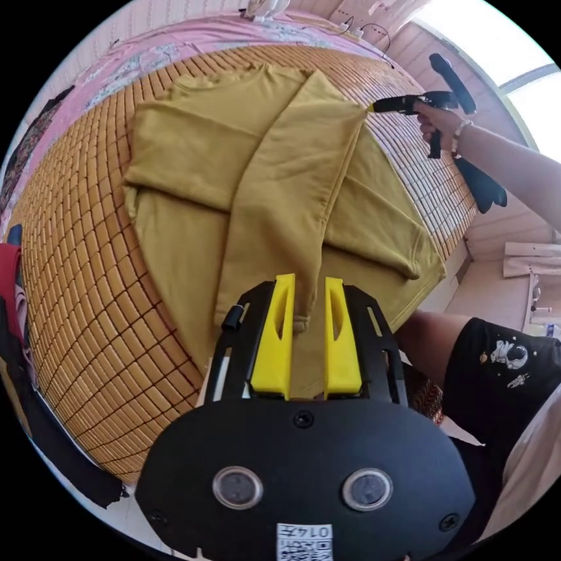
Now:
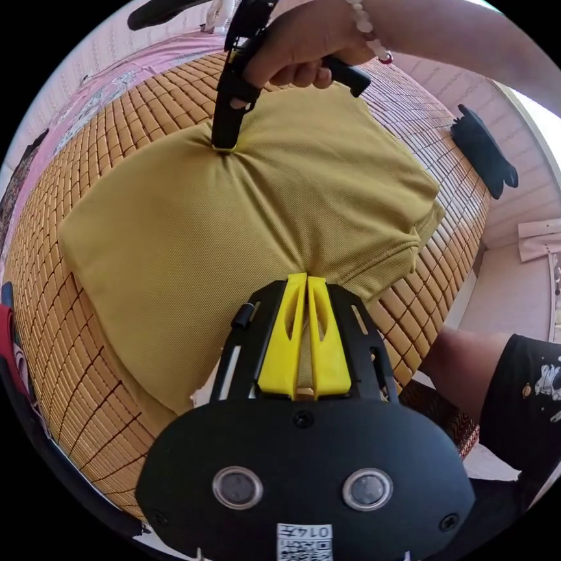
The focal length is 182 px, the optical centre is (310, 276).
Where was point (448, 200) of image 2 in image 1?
[434, 205]
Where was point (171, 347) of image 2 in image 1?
[218, 273]
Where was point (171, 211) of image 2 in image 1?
[230, 175]
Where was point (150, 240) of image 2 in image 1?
[210, 193]
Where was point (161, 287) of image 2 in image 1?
[217, 228]
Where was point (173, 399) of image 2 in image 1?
[208, 318]
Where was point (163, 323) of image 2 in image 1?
[215, 254]
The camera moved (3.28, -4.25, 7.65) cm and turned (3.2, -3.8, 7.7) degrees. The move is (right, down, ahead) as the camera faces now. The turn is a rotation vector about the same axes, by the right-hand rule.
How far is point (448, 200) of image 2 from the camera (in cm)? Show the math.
Match in image 1: (434, 205)
Lens distortion: too large to triangulate
Depth by eye: about 28.0 cm
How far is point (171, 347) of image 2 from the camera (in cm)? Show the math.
Match in image 1: (218, 273)
Lens distortion: too large to triangulate
Depth by eye: about 13.1 cm
